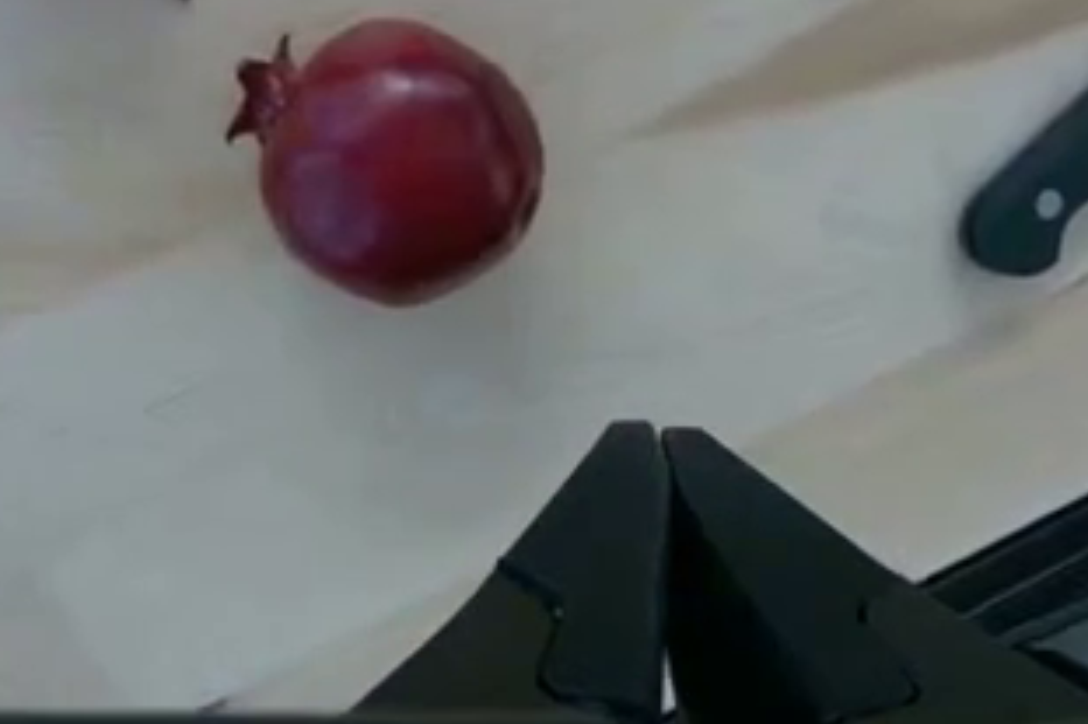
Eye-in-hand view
> need width of the dark red fruit seen at (400, 166)
Use cm.
4.5 centimeters
> What's the depth to the dark red fruit seen at (400, 166)? Use cm.
17.7 centimeters
